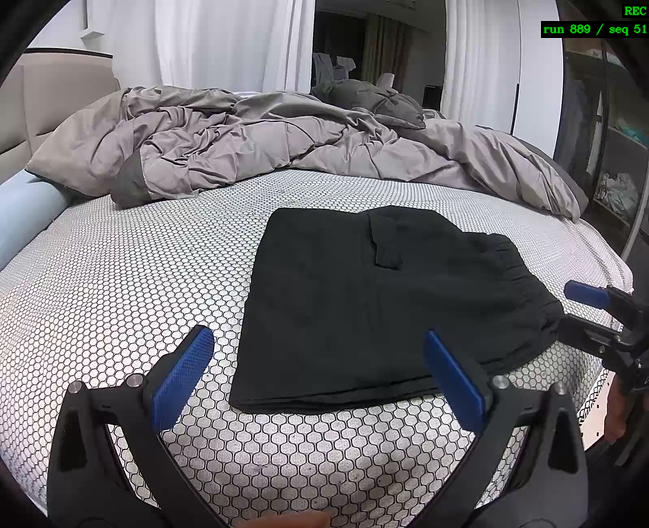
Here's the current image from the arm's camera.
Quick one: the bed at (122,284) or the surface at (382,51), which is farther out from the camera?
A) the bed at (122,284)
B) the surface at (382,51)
B)
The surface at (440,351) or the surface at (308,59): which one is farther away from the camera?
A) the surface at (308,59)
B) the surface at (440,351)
A)
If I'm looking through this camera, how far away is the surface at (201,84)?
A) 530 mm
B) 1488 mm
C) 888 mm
B)
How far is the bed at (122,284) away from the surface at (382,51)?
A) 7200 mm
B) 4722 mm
B)
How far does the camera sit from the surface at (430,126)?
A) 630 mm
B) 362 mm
A)
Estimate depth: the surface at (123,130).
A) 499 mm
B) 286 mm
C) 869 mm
A)
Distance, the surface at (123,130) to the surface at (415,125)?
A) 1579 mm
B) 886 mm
B)
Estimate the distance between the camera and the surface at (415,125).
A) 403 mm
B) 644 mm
B)
